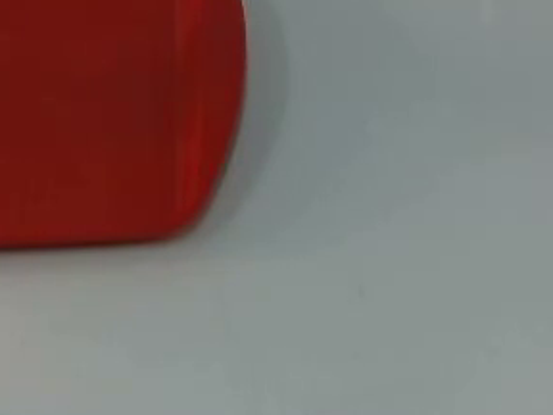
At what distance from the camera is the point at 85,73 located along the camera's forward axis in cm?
62.6

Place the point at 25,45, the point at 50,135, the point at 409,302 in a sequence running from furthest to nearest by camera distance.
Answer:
the point at 25,45 > the point at 50,135 > the point at 409,302

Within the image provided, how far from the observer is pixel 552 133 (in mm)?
585

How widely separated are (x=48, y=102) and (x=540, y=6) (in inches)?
10.72

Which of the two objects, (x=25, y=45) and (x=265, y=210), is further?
(x=25, y=45)

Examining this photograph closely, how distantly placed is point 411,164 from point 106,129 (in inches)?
6.05

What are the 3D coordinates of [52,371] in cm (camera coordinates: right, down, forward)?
(-9.4, 6.9, 48.8)

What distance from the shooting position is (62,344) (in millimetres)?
498

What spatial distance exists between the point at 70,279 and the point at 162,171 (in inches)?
3.05

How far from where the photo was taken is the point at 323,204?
0.55 m

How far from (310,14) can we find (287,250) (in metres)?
0.18

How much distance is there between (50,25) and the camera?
65.6 centimetres

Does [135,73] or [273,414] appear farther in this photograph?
[135,73]

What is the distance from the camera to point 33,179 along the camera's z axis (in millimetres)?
569

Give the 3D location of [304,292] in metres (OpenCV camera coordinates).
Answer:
(0.012, 0.038, 0.515)

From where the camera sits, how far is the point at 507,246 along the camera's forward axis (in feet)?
1.74

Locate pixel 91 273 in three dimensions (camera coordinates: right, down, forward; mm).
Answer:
(-84, 30, 528)

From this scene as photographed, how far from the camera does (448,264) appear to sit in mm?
525

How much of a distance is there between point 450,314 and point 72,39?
0.27m

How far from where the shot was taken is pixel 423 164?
57.1cm

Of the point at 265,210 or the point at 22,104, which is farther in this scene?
the point at 22,104

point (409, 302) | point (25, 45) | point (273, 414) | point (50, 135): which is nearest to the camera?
point (273, 414)
